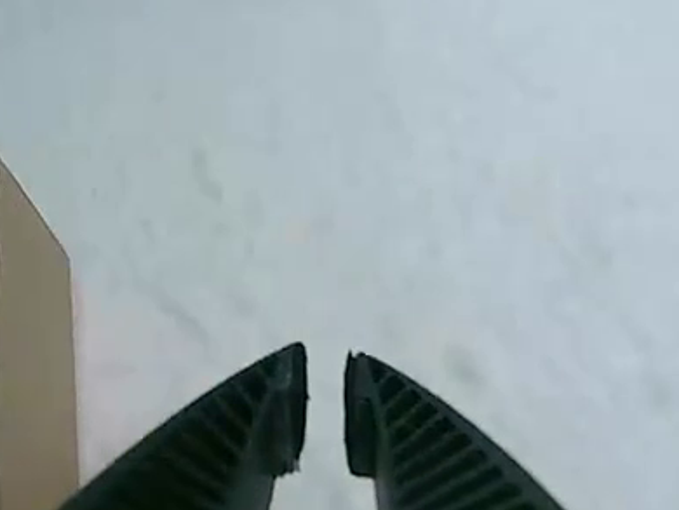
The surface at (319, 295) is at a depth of 23.7 cm.
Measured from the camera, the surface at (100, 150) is 28.5 cm away.
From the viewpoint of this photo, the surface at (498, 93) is 27.8 cm away.
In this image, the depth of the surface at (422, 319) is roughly 22.8 cm.
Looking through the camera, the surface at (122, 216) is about 26.5 cm away.
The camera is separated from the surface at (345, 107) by 28.3 cm.
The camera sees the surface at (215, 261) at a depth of 24.9 cm.
